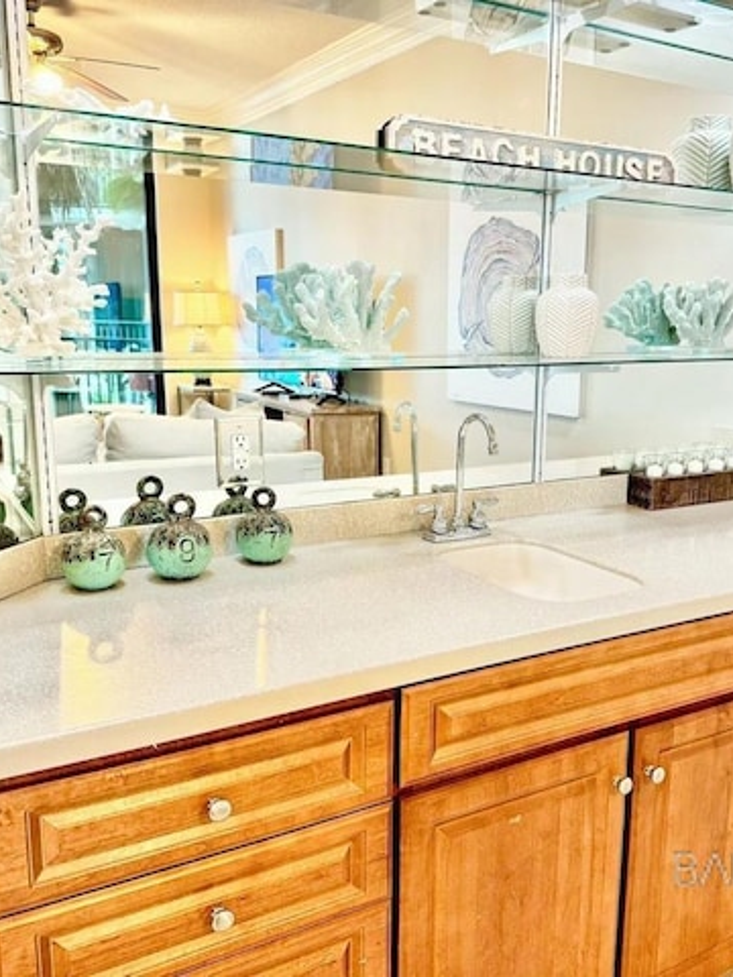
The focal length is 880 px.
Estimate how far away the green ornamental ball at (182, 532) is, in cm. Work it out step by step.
Opposite edges: (178, 493), (178, 582)
Physical size: about 16.4 cm
Size in pixels = 582 - 493 = 89 px
Distance from the camera = focal length * physical size / size in pixels = 880 * 16.4 / 89 = 162.2 cm
